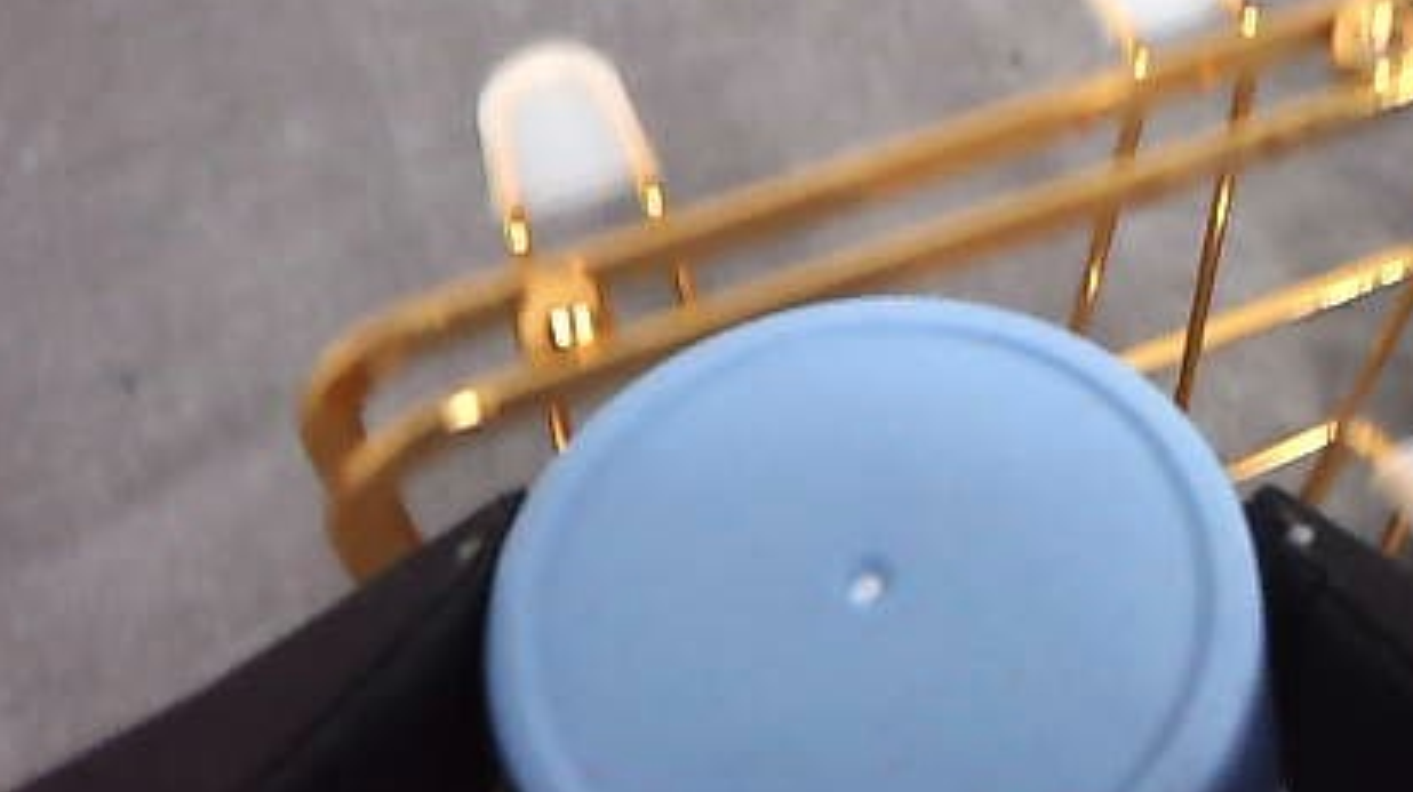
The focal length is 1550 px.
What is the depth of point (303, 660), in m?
0.10
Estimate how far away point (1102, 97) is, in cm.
17.0
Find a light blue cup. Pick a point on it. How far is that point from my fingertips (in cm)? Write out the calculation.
Where the fingertips would meet: pixel (885, 546), depth ≈ 13.3 cm
Light blue cup: pixel (879, 625), depth ≈ 10.3 cm
Forward = object depth - fingertip depth = 10.3 - 13.3 = -3.0 cm
Right of the fingertips ≈ 0.0 cm
Down from the fingertips ≈ -0.1 cm
Total distance = √(forward² + right² + down²) = √((-3.0)² + 0.0² + (-0.1)²) = 3.0 cm
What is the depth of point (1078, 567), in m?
0.10
